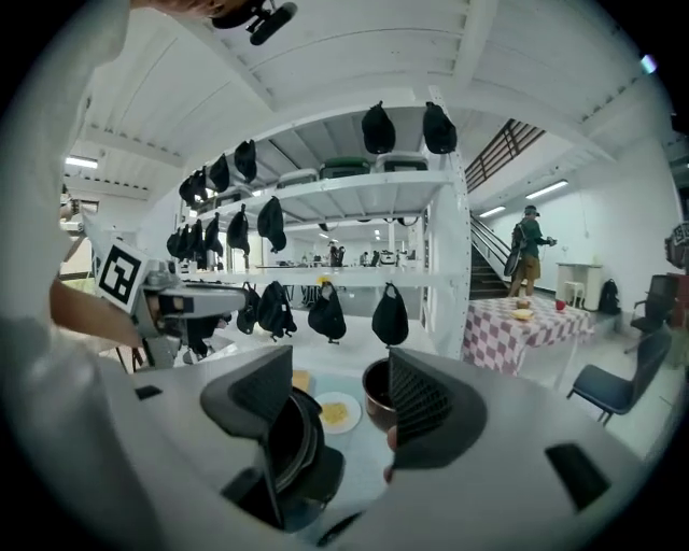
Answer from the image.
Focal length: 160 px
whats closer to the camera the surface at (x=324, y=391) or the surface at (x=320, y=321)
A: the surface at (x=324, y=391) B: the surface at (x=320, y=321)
A
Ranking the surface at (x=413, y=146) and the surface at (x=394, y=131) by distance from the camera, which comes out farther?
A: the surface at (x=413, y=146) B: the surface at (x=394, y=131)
A
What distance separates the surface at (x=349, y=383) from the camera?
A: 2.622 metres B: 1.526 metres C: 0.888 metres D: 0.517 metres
D
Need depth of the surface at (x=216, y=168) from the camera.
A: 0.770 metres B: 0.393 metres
A
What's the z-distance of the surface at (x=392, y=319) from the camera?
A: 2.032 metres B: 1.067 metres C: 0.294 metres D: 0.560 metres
D
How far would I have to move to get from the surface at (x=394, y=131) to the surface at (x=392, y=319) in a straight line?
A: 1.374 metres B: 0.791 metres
B
